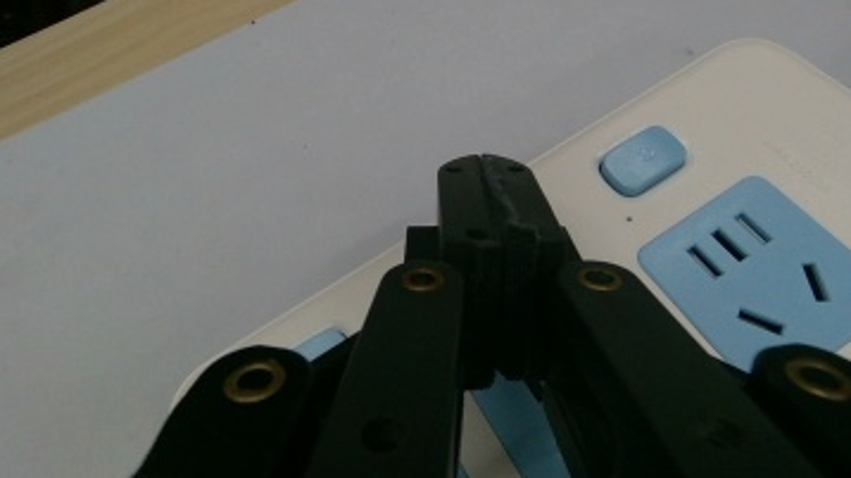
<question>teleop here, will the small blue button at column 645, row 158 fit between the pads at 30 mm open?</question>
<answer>Yes</answer>
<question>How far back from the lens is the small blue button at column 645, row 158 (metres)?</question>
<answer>Somewhere near 0.115 m.</answer>
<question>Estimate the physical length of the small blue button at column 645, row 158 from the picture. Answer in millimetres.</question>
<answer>Roughly 18 mm.</answer>
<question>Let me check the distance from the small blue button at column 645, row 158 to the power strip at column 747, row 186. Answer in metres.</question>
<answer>About 0.022 m apart.</answer>
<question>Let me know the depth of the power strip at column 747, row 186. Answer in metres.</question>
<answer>0.109 m.</answer>
